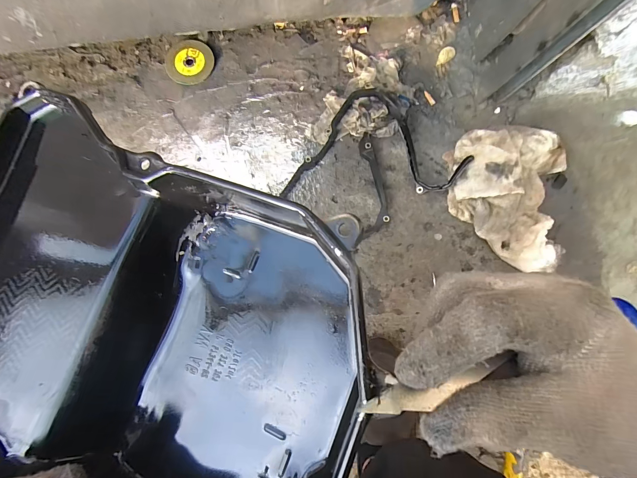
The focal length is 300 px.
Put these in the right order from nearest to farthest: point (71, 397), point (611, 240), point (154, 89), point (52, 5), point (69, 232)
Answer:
point (71, 397)
point (69, 232)
point (52, 5)
point (611, 240)
point (154, 89)

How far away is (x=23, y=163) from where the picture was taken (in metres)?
0.235

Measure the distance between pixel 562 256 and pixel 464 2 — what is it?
21.14 inches

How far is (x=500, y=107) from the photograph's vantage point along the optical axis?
577mm

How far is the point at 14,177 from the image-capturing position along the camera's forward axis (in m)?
0.232

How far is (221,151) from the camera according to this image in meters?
0.584

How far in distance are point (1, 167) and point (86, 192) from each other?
67mm

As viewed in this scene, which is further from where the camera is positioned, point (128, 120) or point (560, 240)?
point (128, 120)

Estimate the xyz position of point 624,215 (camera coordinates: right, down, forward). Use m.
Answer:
(0.551, -0.042, 0.545)

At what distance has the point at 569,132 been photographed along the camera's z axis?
56.2 cm

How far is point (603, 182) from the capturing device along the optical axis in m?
0.549

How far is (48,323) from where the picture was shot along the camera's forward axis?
0.650 feet

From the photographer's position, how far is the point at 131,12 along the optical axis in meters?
0.486

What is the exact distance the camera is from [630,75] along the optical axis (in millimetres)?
517

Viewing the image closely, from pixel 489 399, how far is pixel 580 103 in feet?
2.233

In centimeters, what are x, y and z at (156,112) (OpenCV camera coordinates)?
(-32.4, -25.3, 60.3)

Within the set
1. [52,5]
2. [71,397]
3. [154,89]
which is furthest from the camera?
[154,89]

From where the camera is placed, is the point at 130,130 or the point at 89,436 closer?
the point at 89,436

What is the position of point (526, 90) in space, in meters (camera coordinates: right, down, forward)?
(0.388, -0.277, 0.564)

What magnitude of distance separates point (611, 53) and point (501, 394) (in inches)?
22.25

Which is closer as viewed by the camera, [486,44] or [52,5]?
[52,5]

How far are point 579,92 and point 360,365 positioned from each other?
68.2 cm

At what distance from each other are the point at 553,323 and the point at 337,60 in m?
0.643
